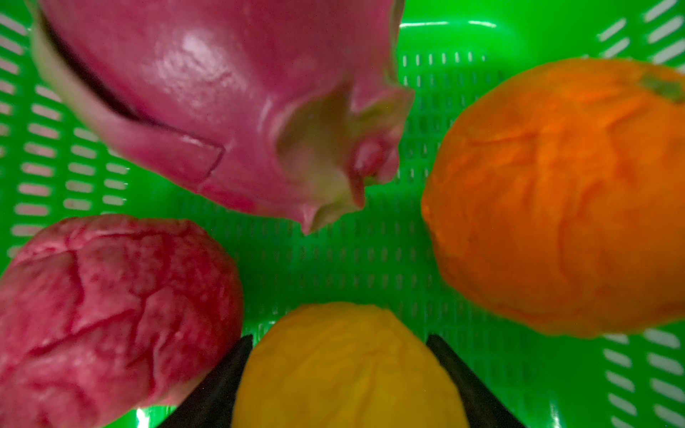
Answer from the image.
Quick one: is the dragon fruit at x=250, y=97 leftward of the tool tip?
Yes
